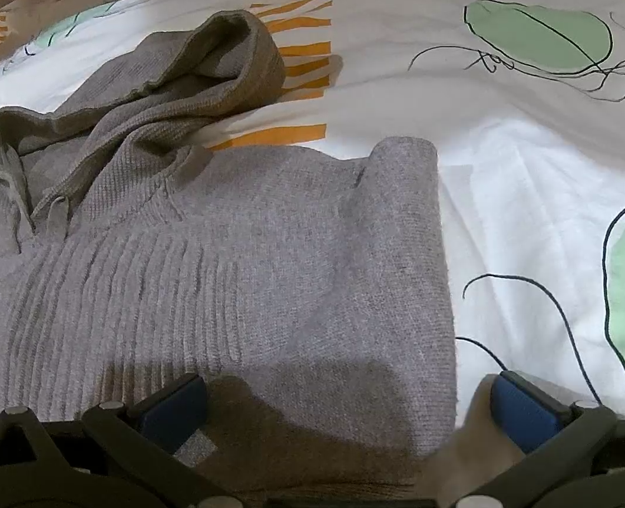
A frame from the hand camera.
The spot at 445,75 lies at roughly 24.5cm from the camera.
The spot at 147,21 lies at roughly 46.9cm from the camera.
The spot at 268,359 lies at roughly 14.1cm from the camera.
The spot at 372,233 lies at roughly 16.4cm from the camera.
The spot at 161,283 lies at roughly 17.8cm from the camera.
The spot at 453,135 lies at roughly 20.7cm from the camera.
